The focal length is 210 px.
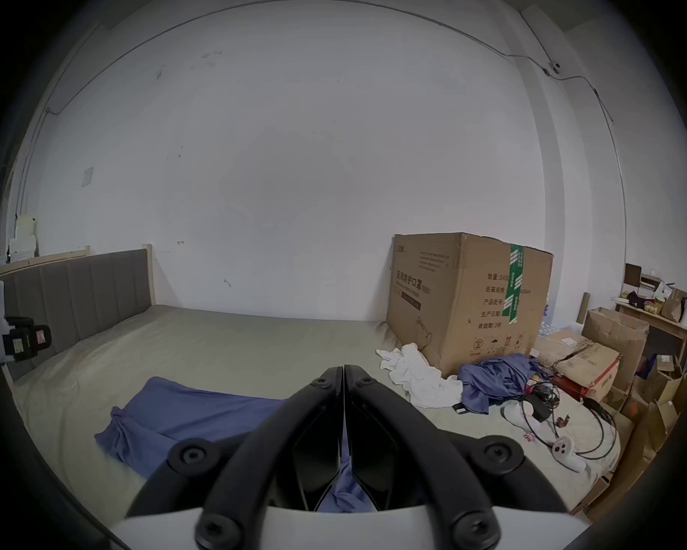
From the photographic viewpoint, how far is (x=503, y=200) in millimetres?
1168

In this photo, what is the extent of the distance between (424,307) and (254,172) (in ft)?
3.531

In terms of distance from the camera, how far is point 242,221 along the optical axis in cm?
105.4

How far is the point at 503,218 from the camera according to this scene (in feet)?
3.903

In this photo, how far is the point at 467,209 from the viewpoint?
115.5 cm

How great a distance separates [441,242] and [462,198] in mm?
731

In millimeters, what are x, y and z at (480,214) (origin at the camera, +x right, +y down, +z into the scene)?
(889, -393, 1167)

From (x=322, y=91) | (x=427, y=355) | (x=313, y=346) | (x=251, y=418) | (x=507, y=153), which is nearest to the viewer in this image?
(x=251, y=418)

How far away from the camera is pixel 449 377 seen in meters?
0.571

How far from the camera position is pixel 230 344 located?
2.486 feet

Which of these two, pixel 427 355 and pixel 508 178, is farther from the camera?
pixel 508 178

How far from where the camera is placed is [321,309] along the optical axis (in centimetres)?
117.4

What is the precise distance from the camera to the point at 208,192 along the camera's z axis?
3.291ft

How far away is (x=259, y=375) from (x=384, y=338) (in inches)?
23.44

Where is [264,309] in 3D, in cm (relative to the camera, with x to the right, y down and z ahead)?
(-45.0, 19.5, 114.3)

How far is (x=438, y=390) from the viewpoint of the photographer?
0.520 meters

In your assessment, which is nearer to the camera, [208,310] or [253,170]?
[253,170]

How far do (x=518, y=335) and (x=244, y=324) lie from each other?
1222 millimetres

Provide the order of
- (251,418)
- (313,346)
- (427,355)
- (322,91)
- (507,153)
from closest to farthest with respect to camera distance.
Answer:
(251,418) → (427,355) → (313,346) → (322,91) → (507,153)

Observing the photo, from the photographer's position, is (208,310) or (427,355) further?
(208,310)

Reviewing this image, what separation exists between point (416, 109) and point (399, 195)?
614 millimetres

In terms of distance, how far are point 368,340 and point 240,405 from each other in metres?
0.628

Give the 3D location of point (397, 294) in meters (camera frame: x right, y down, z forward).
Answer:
(0.274, 0.099, 1.064)
